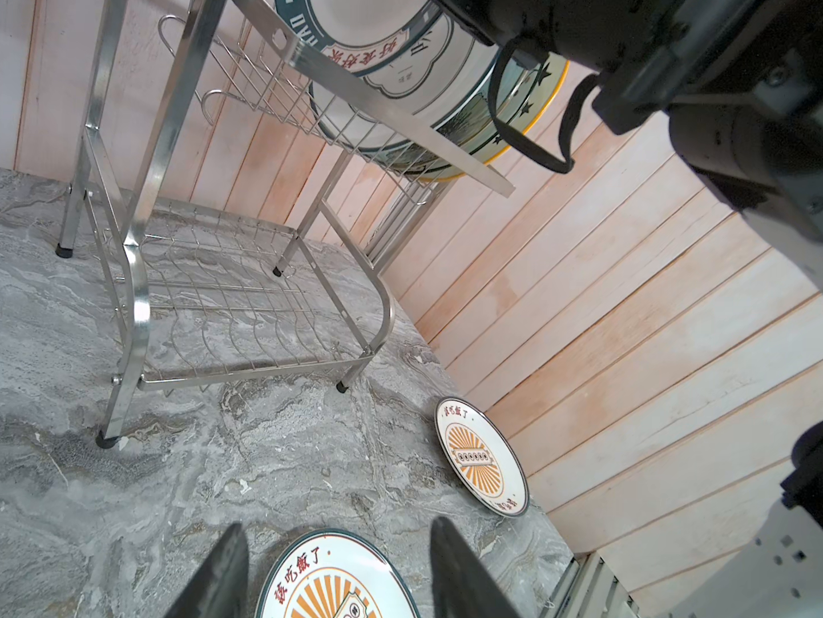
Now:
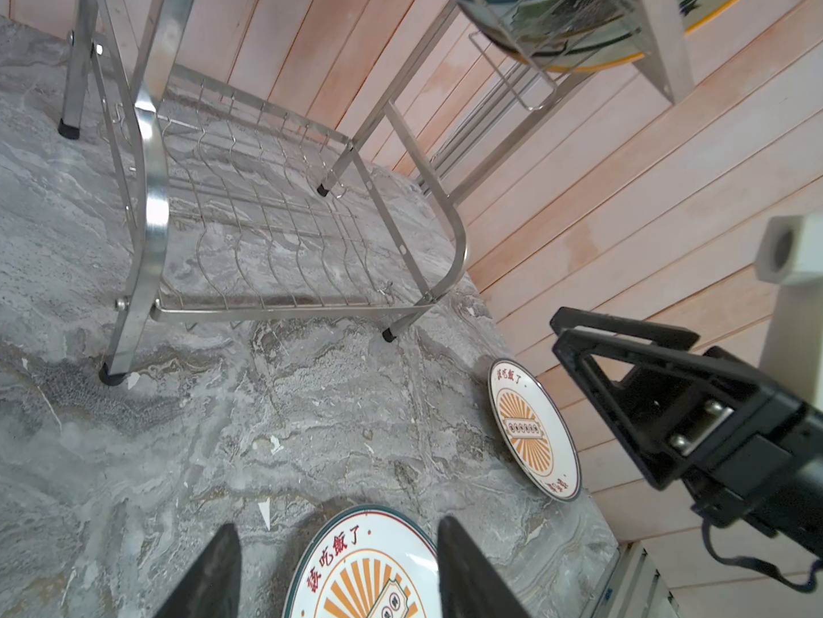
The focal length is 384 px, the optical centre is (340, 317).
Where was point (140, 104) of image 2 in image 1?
[127, 241]
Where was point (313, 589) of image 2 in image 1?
[280, 601]
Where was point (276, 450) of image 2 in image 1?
[245, 490]
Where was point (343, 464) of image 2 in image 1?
[305, 498]
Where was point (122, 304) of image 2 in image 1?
[117, 380]
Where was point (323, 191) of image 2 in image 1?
[278, 272]
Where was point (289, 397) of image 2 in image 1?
[255, 446]
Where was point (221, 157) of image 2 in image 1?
[188, 256]
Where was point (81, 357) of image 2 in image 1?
[81, 428]
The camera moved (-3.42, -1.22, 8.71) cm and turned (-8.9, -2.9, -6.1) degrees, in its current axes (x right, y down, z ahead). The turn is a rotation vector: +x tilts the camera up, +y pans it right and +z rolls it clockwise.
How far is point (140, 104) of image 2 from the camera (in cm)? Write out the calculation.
Same point in image 1: (127, 241)
Lens distortion: small, but non-square pixels can throw off triangulation
Depth by eye ≈ 18.7 cm
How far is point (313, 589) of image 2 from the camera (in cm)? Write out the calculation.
Same point in image 1: (280, 601)
Lens distortion: small, but non-square pixels can throw off triangulation
Depth by eye ≈ 26.7 cm
